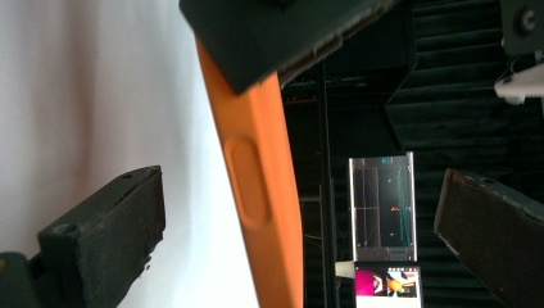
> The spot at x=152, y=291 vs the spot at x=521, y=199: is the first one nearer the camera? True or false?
False.
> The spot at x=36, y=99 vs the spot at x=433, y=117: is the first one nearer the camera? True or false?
True.
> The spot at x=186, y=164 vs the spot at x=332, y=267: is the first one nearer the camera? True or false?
True.
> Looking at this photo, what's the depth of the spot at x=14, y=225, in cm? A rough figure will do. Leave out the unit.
9
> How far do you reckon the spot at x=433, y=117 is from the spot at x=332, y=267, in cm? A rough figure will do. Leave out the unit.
117
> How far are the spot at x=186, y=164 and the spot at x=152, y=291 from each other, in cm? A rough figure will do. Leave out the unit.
8
